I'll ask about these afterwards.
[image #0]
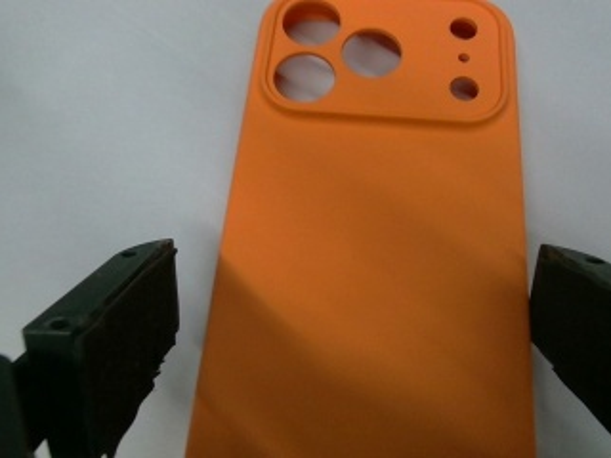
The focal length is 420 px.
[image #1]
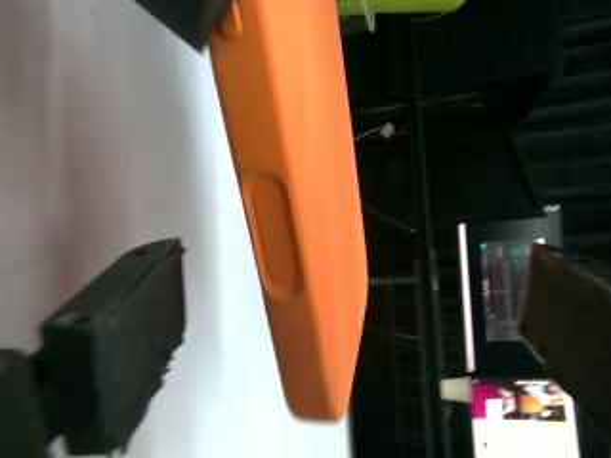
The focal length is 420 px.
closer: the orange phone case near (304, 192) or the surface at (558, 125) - The orange phone case near (304, 192).
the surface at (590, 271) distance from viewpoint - 0.072 meters.
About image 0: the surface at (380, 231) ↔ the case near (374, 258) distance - 0.006 meters.
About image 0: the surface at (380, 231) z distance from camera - 0.091 meters.
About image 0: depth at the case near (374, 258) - 0.090 meters.
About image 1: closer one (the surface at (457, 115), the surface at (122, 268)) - The surface at (122, 268).
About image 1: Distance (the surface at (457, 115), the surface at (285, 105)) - 1.665 meters.
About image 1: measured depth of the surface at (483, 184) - 1.542 meters.
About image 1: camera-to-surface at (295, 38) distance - 0.089 meters.
